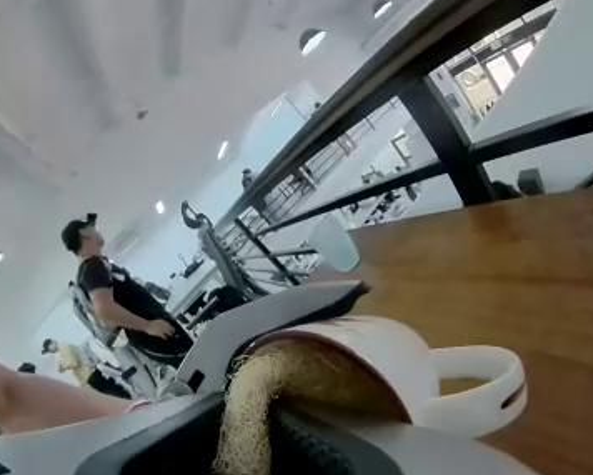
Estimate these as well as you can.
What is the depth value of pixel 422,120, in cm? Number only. 42.9
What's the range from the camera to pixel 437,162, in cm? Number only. 48.4
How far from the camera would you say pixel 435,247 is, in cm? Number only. 40.0
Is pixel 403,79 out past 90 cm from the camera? no
